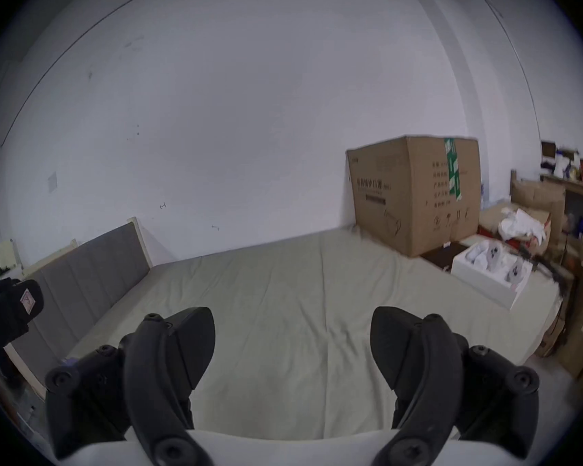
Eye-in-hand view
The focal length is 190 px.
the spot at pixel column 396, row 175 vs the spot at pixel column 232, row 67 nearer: spot at pixel column 396, row 175
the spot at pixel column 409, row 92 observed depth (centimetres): 104
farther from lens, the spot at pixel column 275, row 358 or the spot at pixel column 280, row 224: spot at pixel column 280, row 224
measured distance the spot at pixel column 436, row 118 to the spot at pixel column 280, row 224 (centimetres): 155
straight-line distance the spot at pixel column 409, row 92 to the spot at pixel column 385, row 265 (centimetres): 135
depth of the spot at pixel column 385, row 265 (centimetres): 72
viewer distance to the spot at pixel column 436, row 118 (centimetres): 111
